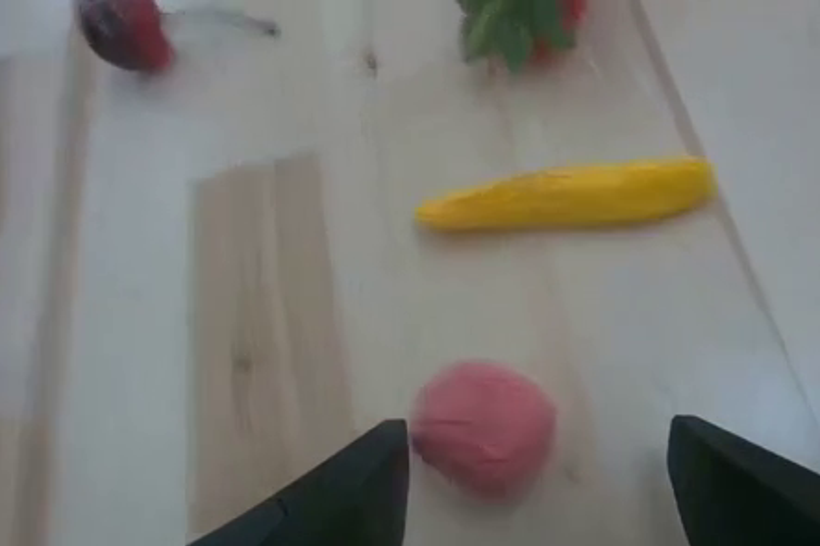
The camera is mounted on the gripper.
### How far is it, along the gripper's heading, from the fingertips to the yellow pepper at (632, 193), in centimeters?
about 4.2 cm

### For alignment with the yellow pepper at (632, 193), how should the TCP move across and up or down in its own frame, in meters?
0.022 m right / 0.038 m up

